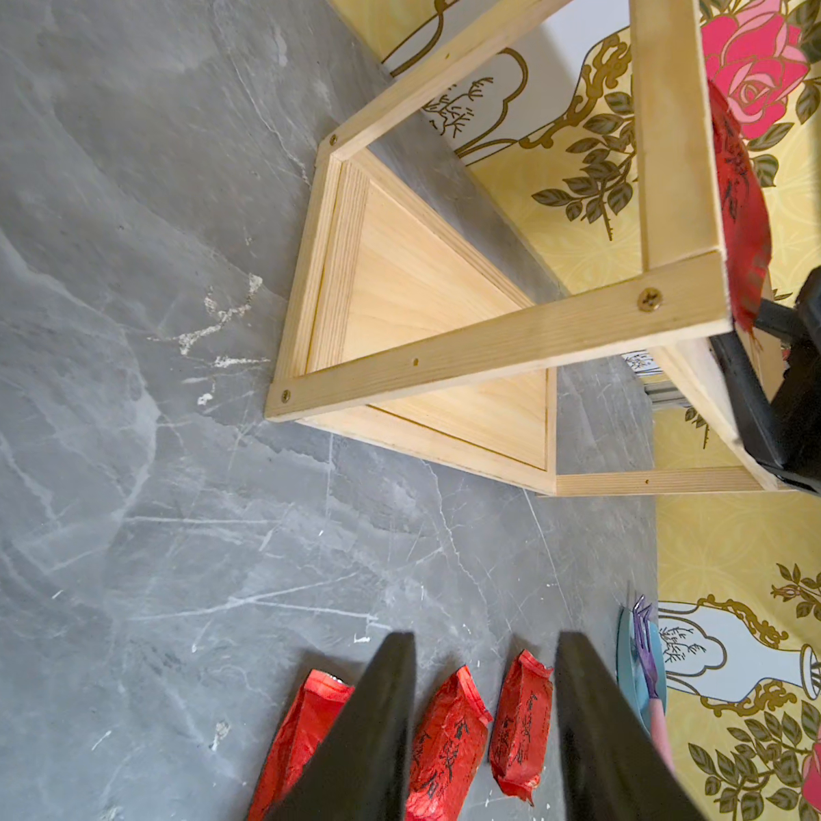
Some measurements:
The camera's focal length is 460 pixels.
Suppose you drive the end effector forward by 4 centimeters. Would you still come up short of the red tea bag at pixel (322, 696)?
Yep.
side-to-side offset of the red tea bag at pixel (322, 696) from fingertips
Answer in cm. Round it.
left: 9
